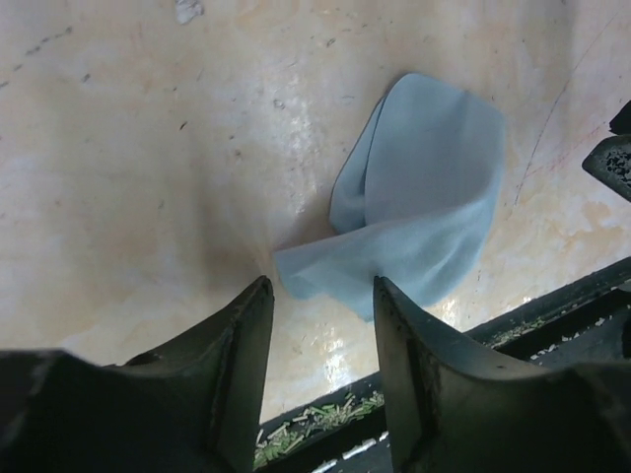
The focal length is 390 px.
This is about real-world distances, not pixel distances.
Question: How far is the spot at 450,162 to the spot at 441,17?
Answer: approx 5.6 cm

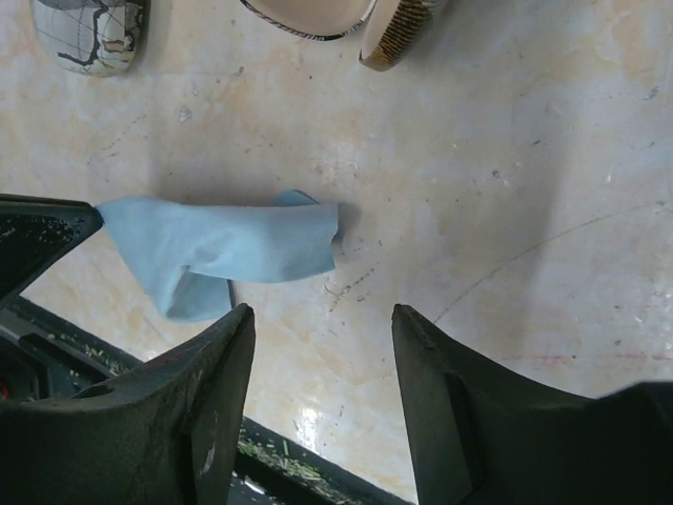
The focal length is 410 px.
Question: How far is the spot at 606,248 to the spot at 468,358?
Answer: approx 7.9 cm

